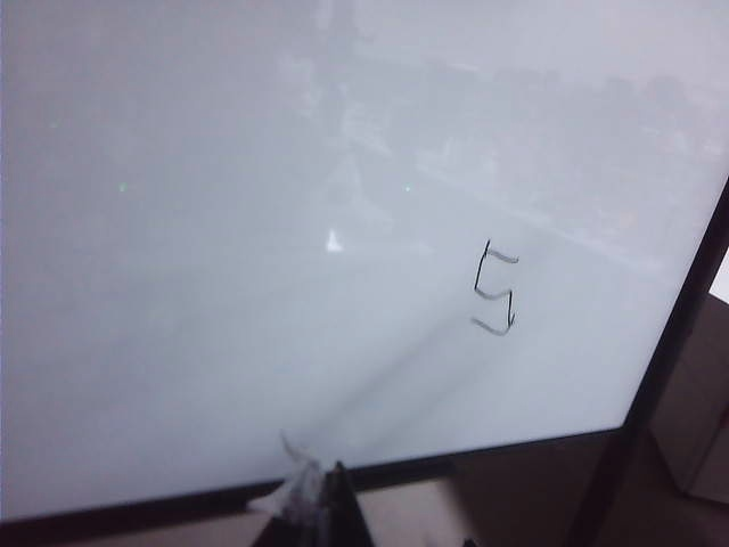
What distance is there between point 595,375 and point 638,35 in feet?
1.456

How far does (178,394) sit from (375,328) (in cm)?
21.2

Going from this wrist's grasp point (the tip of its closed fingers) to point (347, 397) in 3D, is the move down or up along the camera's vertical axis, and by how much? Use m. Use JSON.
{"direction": "down", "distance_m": 0.103}

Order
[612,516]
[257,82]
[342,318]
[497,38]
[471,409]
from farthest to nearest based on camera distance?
1. [612,516]
2. [471,409]
3. [342,318]
4. [497,38]
5. [257,82]

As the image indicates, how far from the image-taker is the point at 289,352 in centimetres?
54.2

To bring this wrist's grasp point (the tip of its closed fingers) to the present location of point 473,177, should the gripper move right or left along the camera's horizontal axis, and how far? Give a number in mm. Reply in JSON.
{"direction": "right", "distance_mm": 111}

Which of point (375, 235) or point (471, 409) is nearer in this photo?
point (375, 235)

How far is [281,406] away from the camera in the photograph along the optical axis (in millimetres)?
567

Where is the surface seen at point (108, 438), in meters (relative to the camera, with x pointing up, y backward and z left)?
(-0.160, -0.511, 0.261)

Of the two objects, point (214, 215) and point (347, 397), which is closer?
point (214, 215)

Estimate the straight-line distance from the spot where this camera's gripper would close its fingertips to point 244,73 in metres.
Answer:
0.391

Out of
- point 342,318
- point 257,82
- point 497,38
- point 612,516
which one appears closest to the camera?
point 257,82

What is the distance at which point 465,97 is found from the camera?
1.620 feet

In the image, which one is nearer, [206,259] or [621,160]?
[206,259]

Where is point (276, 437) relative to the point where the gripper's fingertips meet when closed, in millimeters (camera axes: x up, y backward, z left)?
(-144, -487, 101)

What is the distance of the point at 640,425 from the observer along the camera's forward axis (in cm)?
82.2

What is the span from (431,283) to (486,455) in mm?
306

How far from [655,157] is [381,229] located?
1.146 ft

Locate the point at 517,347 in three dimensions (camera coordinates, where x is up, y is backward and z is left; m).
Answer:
(-0.092, -0.661, -0.183)

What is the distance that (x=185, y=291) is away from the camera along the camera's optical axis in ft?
1.560

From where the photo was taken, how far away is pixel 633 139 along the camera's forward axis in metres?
0.589

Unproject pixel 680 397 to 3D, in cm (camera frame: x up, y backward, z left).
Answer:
(-39.9, -169.7, -100.0)

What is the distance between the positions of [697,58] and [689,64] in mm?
11

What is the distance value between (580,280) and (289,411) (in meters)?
0.389

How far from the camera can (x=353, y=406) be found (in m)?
0.604

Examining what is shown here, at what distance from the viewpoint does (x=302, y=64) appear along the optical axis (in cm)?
43.0

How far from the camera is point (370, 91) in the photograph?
1.507 feet
